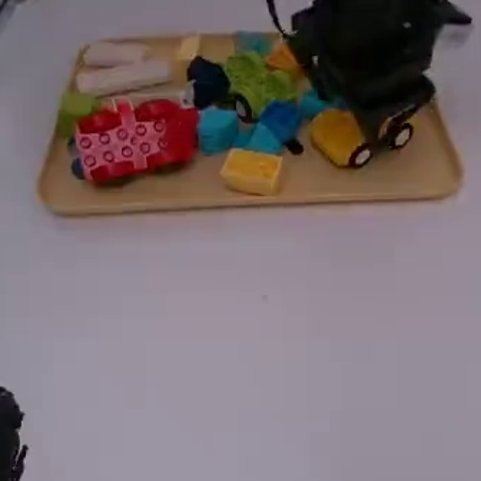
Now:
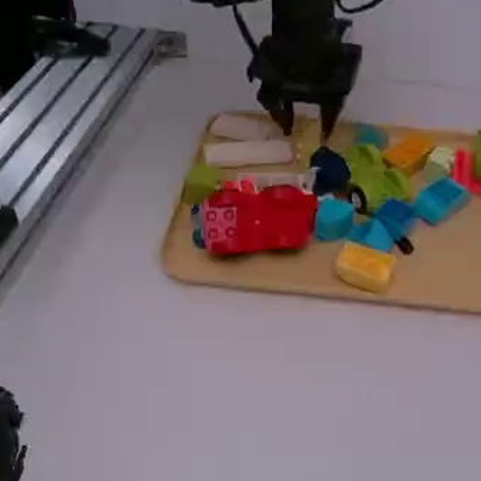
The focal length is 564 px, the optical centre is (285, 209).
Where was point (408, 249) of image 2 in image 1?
[297, 149]
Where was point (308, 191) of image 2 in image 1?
[189, 105]
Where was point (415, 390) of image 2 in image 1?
[312, 282]
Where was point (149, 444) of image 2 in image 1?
[40, 379]
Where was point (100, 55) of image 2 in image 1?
out of view
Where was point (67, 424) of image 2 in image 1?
out of view
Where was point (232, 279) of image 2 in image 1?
[117, 205]
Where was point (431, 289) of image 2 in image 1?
[323, 185]
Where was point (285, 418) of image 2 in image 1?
[181, 330]
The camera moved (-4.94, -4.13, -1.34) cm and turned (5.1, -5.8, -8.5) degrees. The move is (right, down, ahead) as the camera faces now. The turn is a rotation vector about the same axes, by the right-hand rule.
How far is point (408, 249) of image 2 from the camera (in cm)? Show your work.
Match in image 1: (297, 149)
Lens distortion: small
Corrected for the turn = (297, 149) rotated by (-5.1, 5.8, 8.5) degrees = (359, 206)
Shift in x = 359 − 408 = -49 px
Pixels from centre = 359 − 285 = 74 px
Depth = (focal length × move right − pixels from centre × move ahead) ÷ shift = (564 × (-4.94) − 74 × (-1.34)) ÷ (-49) = (-2786.16 − (-99.16)) ÷ (-49) = -2687 ÷ (-49) = 54.8 cm
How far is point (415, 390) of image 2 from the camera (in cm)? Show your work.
Match in image 1: (312, 282)
Lens distortion: small
Corrected for the turn = (312, 282) rotated by (-5.1, 5.8, 8.5) degrees = (355, 342)
Shift in x = 355 − 415 = -60 px
Pixels from centre = 355 − 285 = 70 px
Depth = (focal length × move right − pixels from centre × move ahead) ÷ shift = (564 × (-4.94) − 70 × (-1.34)) ÷ (-60) = (-2786.16 − (-93.8)) ÷ (-60) = -2692.36 ÷ (-60) = 44.9 cm
